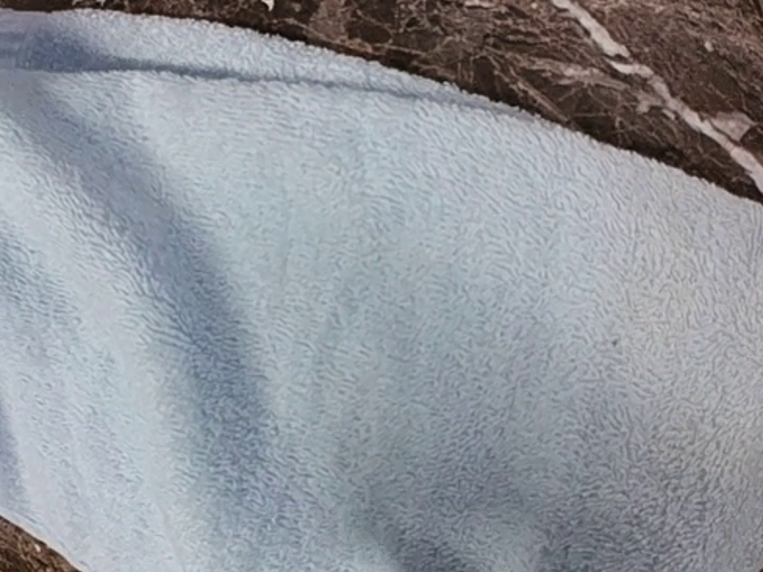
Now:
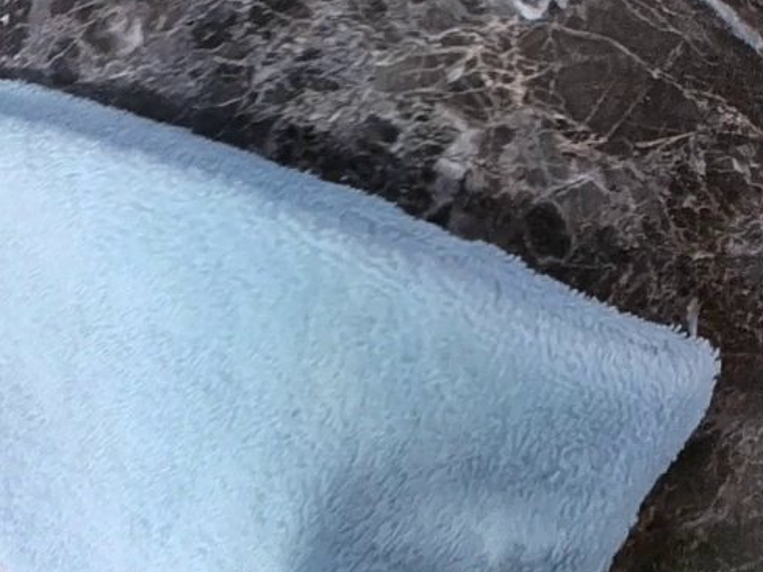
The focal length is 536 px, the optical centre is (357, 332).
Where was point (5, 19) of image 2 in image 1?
[266, 7]
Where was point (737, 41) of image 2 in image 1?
out of view
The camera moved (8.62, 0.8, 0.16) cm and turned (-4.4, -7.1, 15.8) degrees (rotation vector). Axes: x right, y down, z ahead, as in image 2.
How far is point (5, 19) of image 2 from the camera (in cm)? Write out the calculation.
Same point in image 1: (266, 7)
Lens distortion: too large to triangulate
Depth ~ 13.9 cm
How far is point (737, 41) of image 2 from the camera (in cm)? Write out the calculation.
Same point in image 1: out of view, so can't triangulate
Depth ~ 7.7 cm
